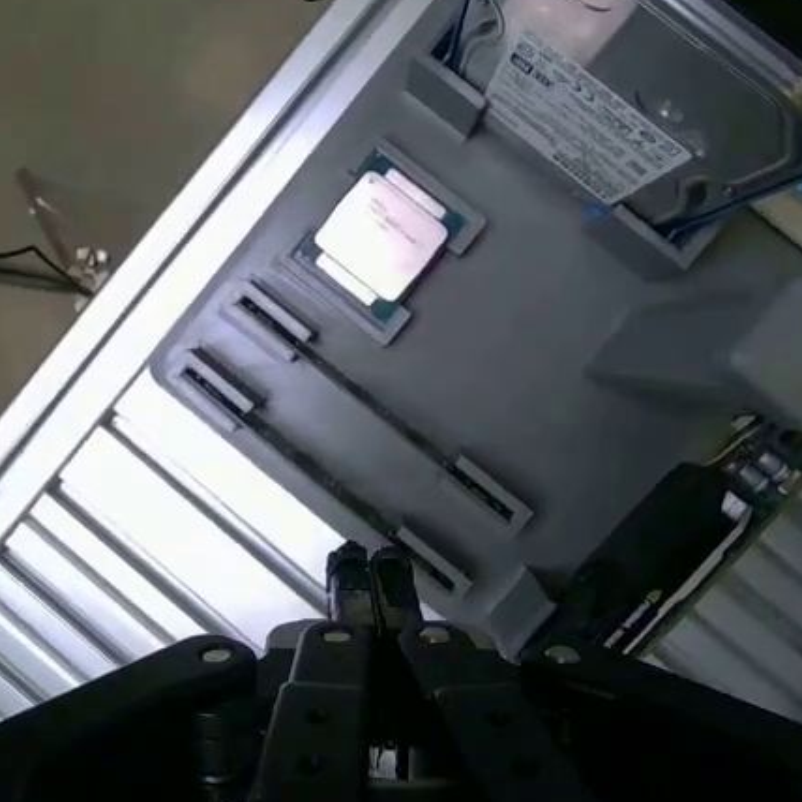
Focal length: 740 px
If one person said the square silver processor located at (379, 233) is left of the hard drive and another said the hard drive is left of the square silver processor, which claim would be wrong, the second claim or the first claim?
The second claim
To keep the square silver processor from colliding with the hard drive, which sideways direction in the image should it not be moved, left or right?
Right
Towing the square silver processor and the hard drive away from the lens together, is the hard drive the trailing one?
Yes
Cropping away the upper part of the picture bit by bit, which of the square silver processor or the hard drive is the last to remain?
The square silver processor
